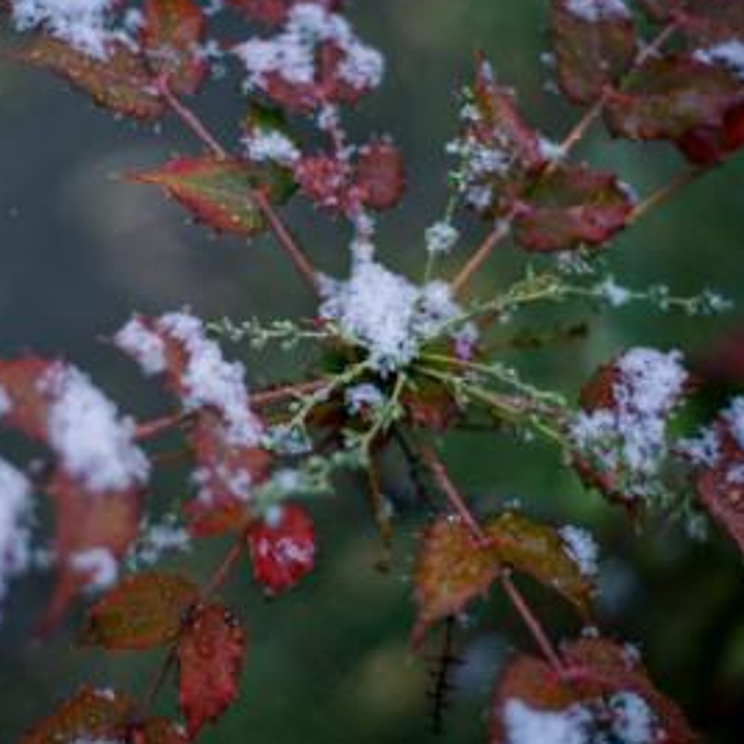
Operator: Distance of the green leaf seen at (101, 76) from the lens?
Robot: 0.506 m
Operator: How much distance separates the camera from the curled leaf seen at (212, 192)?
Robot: 0.502 m
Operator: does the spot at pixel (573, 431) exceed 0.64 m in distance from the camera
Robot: No
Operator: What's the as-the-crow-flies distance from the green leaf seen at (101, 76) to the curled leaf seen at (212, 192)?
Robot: 0.051 m
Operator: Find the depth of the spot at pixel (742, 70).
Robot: 0.541 m
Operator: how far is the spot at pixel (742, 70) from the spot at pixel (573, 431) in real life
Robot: 0.142 m
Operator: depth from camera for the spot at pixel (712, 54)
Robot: 0.544 m
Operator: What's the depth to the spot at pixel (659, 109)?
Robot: 0.538 m
